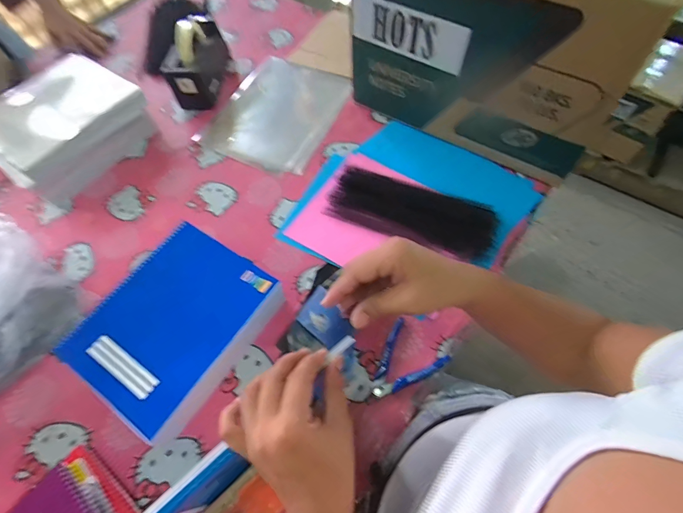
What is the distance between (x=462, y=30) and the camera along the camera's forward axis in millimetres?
530

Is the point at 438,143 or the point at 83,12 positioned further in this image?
the point at 83,12

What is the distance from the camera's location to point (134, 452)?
0.470 meters

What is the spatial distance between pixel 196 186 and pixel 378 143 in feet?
1.224

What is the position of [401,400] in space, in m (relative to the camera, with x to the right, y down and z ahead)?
(0.081, 0.195, 0.482)

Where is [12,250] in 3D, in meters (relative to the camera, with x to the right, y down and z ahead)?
(-0.462, -0.009, 0.501)

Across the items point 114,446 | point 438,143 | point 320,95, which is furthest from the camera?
point 320,95

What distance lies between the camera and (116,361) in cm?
47.5

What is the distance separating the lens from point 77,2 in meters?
1.484

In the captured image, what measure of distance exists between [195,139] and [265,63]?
259mm

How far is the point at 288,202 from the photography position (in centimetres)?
65.1

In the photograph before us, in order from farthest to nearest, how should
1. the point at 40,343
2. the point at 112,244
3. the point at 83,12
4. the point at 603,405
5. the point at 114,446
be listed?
the point at 83,12 > the point at 112,244 > the point at 40,343 > the point at 114,446 > the point at 603,405

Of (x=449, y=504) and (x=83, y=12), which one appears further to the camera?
(x=83, y=12)

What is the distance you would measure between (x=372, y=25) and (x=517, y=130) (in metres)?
0.303

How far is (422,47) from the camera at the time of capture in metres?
0.589

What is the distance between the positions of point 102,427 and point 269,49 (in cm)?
86.0

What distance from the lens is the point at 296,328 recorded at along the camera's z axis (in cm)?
52.1

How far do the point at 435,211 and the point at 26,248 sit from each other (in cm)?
62.7

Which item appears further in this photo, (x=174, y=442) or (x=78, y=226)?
(x=78, y=226)

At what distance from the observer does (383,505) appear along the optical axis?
339 millimetres

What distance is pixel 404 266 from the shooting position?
0.966 ft

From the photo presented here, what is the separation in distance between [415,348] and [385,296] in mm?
241

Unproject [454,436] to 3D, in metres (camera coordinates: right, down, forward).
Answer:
(0.110, 0.175, 0.347)
